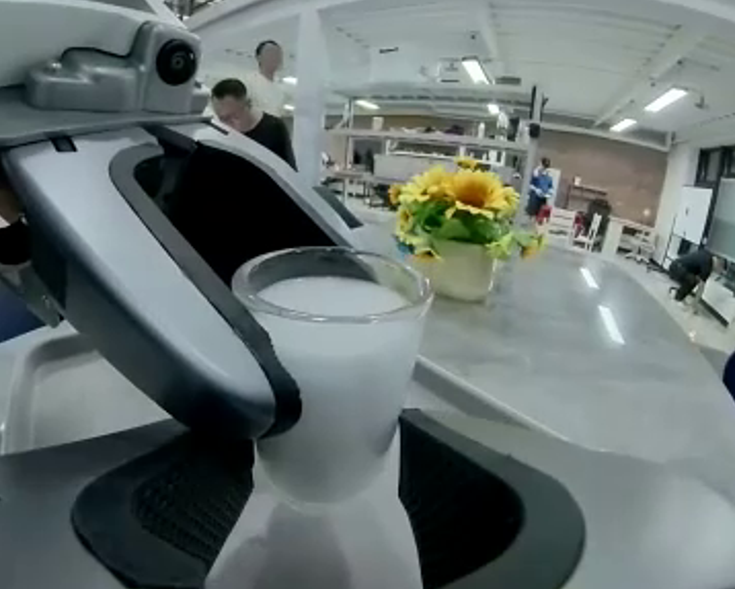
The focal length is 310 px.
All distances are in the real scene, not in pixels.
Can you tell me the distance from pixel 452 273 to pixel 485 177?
13.2 cm

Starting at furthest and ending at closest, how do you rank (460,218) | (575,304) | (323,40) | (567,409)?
(323,40), (575,304), (460,218), (567,409)

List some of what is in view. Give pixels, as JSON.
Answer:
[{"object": "cup", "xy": [327, 345]}]

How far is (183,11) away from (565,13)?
4747 mm

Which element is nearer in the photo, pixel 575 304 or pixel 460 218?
pixel 460 218

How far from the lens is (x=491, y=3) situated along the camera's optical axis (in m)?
1.897

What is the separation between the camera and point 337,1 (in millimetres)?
2056

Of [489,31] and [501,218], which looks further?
[489,31]

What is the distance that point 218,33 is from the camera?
268.5cm

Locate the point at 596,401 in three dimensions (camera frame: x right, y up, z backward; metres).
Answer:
(0.206, -0.099, -0.248)

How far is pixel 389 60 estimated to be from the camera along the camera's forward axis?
7.002 feet

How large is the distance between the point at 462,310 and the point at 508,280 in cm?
18.9

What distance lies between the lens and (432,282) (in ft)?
1.398

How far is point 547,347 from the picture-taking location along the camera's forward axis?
328 mm

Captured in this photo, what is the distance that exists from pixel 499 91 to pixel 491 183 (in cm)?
230.3

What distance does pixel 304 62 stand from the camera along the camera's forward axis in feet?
7.991

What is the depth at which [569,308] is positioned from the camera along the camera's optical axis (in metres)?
0.434

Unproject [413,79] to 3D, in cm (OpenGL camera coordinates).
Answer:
(44.0, 180.7, -227.0)
